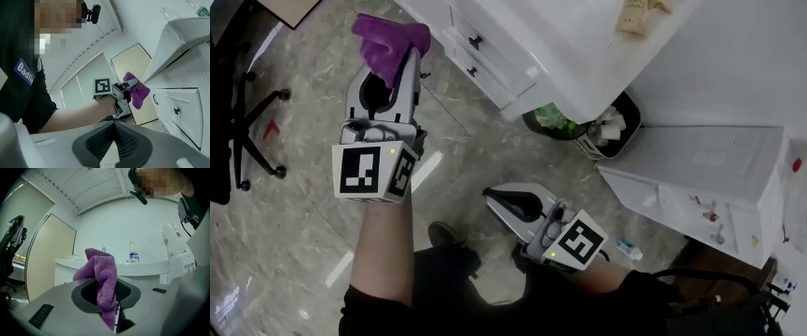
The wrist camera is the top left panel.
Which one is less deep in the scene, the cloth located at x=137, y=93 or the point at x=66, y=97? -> The cloth located at x=137, y=93
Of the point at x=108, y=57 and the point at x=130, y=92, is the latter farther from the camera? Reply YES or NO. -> NO
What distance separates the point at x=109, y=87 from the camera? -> Roughly 22.5 centimetres
